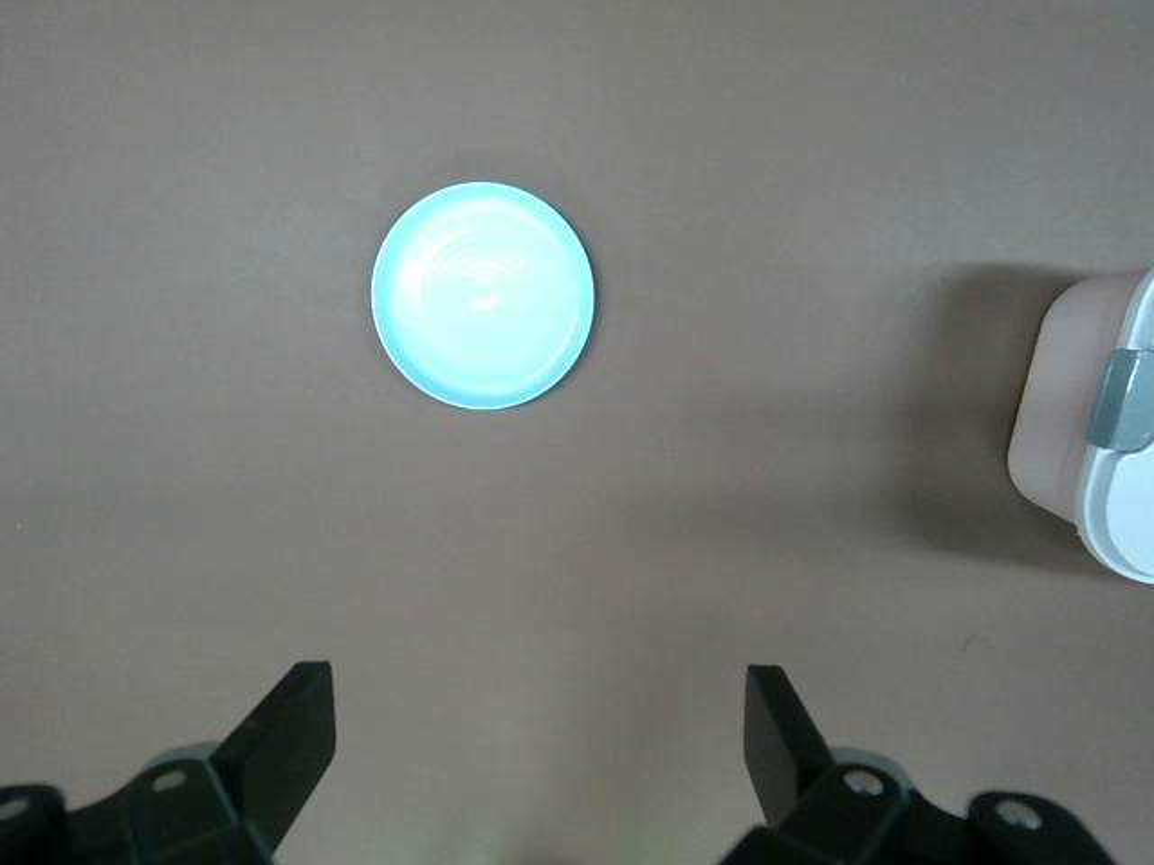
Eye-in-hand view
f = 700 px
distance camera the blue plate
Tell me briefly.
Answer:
Roughly 0.582 m.
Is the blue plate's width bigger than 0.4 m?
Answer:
no
